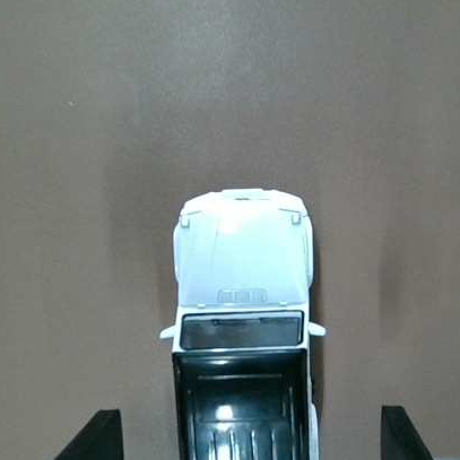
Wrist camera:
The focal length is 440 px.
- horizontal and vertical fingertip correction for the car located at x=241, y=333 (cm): left: 0.3, up: 3.7
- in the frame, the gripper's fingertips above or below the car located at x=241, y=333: below
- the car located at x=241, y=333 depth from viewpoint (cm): 14.5
